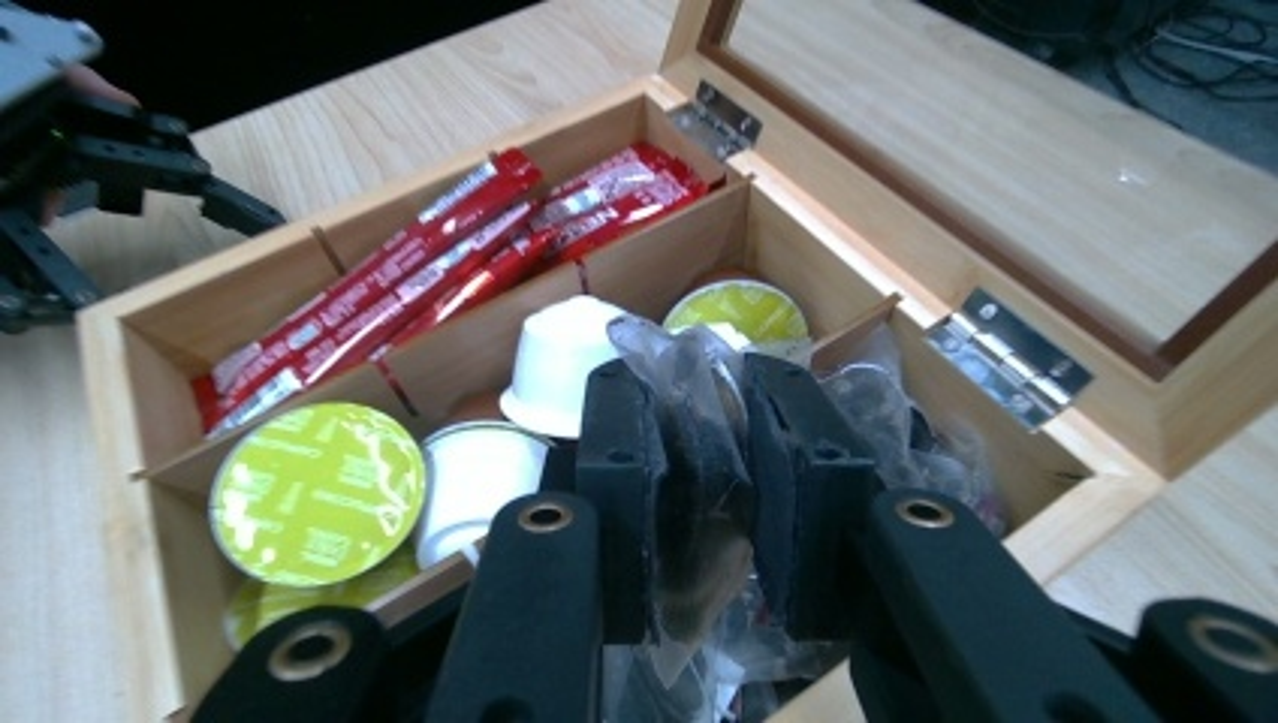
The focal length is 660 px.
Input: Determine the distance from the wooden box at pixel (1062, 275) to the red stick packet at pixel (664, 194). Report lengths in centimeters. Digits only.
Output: 13.4
